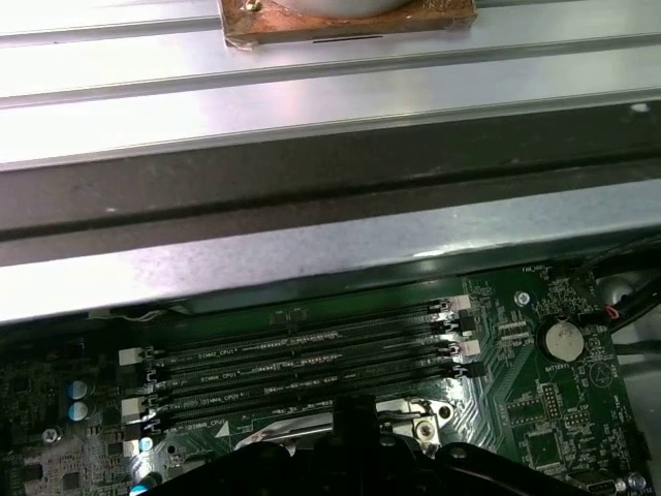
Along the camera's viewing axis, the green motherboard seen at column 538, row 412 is 20.1 cm out.
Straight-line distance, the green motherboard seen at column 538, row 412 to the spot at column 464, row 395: 3.9 cm.
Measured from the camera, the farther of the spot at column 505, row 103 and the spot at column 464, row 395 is the spot at column 505, row 103.
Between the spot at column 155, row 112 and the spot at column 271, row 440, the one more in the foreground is the spot at column 271, row 440.
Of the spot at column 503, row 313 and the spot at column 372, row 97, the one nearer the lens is the spot at column 503, row 313.
